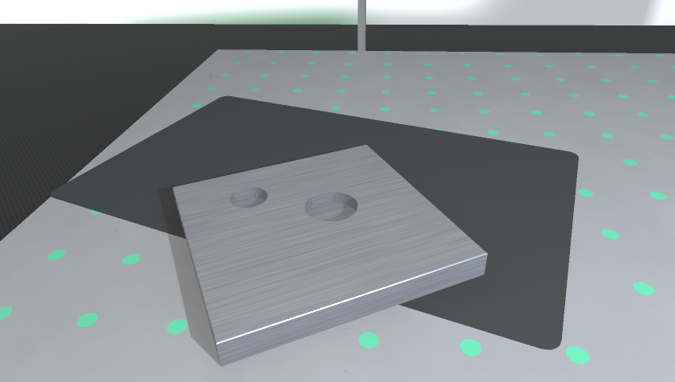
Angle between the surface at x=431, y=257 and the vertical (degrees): 90°
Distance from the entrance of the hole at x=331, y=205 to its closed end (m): 0.010 m
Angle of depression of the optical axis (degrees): 32°
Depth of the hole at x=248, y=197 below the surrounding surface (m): 0.009 m
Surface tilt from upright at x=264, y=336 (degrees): 0°
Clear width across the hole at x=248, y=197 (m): 0.029 m
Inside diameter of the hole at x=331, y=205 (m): 0.039 m
